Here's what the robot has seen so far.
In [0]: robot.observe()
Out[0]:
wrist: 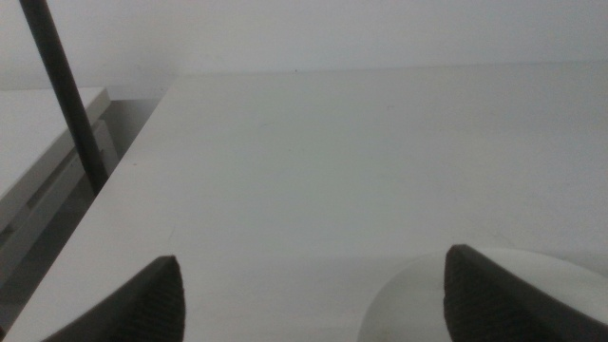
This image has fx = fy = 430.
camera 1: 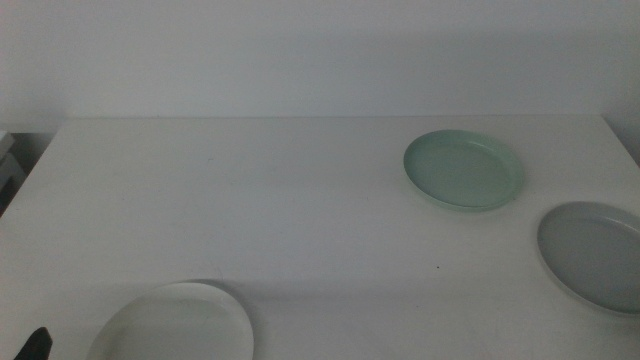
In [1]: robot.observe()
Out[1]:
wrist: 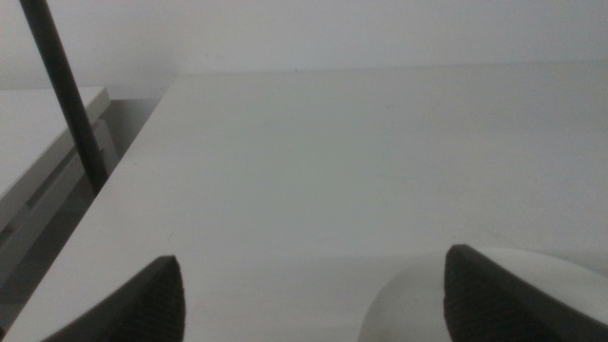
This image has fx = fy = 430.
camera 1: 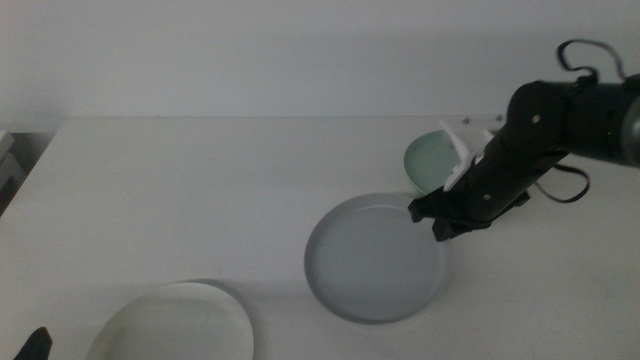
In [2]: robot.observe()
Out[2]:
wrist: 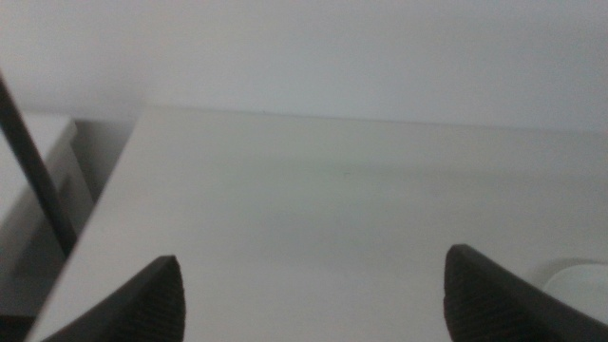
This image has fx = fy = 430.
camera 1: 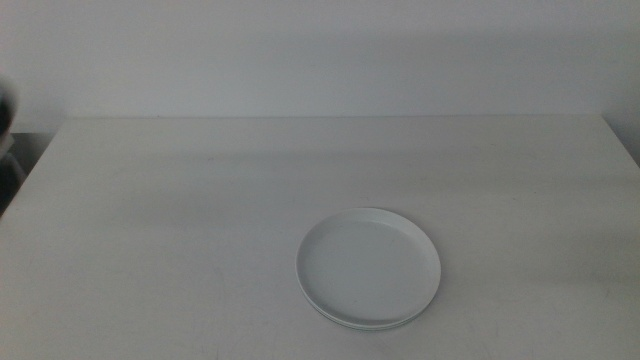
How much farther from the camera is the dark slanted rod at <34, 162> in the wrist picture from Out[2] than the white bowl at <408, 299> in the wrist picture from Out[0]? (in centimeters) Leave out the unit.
12.6
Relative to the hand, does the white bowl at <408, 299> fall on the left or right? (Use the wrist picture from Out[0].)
right
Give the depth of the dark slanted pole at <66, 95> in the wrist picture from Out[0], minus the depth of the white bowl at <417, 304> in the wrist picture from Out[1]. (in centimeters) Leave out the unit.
12.6
